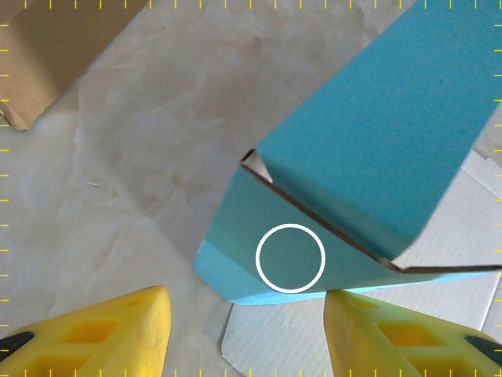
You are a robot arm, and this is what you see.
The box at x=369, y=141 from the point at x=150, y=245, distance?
0.141 m
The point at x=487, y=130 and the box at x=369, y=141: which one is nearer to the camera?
the box at x=369, y=141
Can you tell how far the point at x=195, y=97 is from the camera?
0.209 m
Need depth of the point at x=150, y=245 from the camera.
0.167 m
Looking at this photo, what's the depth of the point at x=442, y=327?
0.067 m
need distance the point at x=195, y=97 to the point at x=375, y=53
0.164 m
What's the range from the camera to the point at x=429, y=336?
0.066 m
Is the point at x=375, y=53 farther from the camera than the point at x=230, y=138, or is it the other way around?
the point at x=230, y=138
